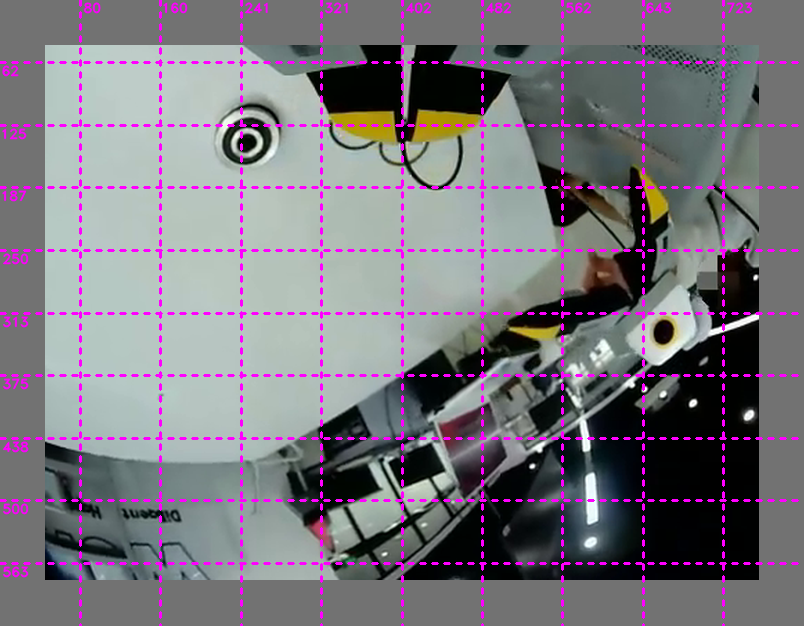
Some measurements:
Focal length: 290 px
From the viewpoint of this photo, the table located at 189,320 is 0.250 m away.
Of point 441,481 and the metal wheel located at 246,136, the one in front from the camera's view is the metal wheel located at 246,136.
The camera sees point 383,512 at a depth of 3.146 m.
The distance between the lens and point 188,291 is 0.221 m.
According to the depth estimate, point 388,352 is 0.533 m from the camera.
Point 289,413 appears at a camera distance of 0.602 m.
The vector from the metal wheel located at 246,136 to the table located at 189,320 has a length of 0.212 m.
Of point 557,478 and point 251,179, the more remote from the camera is point 557,478.
